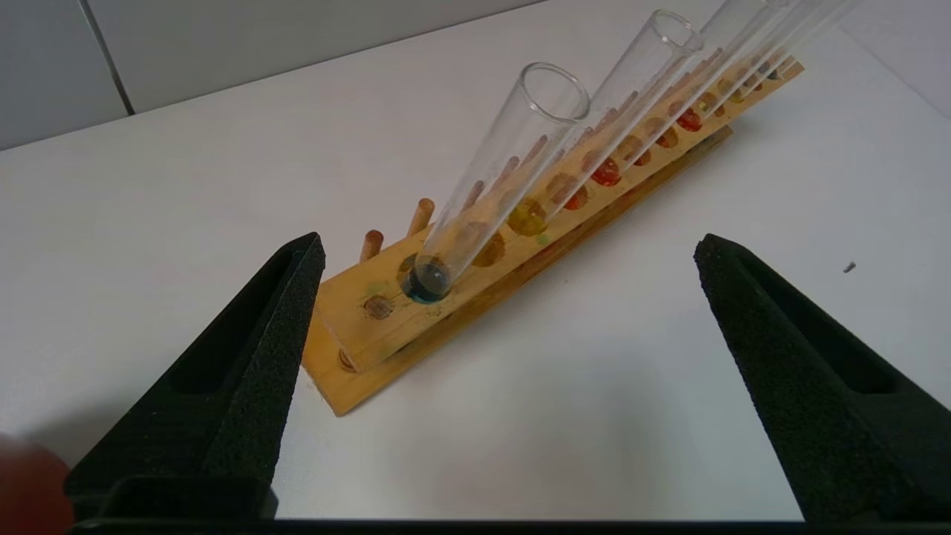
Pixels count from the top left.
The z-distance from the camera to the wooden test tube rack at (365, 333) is 176 mm.
